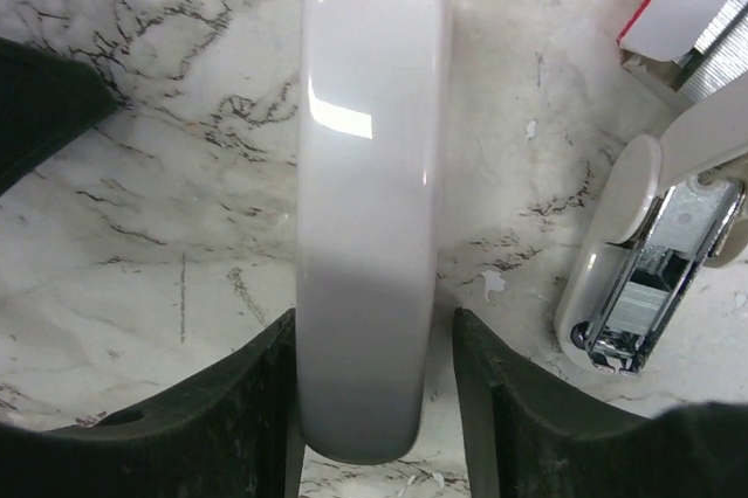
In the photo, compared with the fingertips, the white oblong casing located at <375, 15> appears higher.
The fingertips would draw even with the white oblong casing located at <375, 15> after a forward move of 0.008 meters.
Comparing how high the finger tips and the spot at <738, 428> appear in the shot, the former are higher.
